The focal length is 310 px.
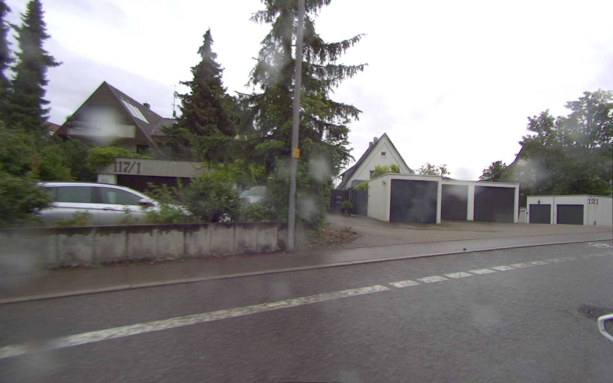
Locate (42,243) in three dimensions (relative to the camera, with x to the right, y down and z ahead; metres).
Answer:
(-4.32, 0.77, 5.10)

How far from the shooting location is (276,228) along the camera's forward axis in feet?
23.7

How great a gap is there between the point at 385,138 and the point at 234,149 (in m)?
28.6

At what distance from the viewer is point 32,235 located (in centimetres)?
504

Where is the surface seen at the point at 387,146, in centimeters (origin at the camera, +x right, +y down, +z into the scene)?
(890, -509, 3559)

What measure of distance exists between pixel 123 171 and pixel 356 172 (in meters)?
24.8

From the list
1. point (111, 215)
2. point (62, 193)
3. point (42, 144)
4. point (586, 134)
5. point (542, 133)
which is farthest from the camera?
point (542, 133)

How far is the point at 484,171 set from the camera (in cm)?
4366

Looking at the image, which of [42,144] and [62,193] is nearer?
[62,193]

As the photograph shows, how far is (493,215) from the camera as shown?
65.8 feet

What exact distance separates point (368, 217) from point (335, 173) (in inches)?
287

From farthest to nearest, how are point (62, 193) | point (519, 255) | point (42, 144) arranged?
point (42, 144)
point (519, 255)
point (62, 193)

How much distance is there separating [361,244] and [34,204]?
6.73 metres

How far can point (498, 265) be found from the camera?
646 cm

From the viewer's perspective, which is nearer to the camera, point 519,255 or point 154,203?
point 154,203

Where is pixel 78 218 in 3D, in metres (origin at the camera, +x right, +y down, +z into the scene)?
(-4.14, 0.43, 5.66)

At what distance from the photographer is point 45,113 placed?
21125 millimetres

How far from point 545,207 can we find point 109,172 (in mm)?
33612

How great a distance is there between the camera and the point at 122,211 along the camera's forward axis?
6911mm

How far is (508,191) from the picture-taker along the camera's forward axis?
20.0 m

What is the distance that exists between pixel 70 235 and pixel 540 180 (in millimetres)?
40578

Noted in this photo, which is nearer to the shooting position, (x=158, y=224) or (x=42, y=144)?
(x=158, y=224)

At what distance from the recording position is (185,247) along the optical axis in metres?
6.21
